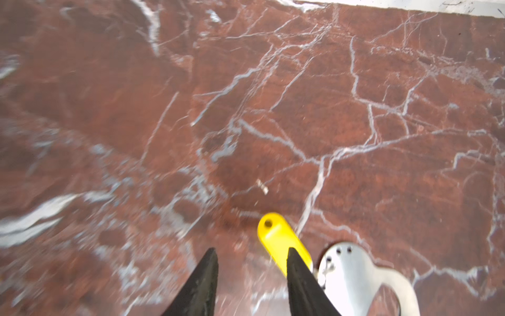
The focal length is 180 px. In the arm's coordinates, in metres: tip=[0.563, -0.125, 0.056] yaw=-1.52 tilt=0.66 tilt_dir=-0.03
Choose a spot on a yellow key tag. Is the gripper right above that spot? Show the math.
Yellow key tag: at (277, 237)
Where the gripper would land: (247, 240)
Offset right in the picture ≈ 0.022 m
Offset up in the picture ≈ 0.002 m
Picture right, in the arm's axes = (cos(yaw), sin(yaw)) = (cos(-1.52), sin(-1.52)) = (0.051, -0.999)
Picture up, in the arm's axes = (-sin(yaw), cos(yaw)) = (0.999, 0.051)
Move = offset right × picture right + offset up × picture up = 0.022 × (0.051, -0.999) + 0.002 × (0.999, 0.051) = (0.003, -0.022) m
Goal = tip + move = (0.563, -0.125) + (0.003, -0.022) = (0.566, -0.147) m
Distance to move = √(0.003² + (-0.022)²) = 0.022 m
Lined up (within 0.02 m)? 0.022 ≥ 0.02, so no
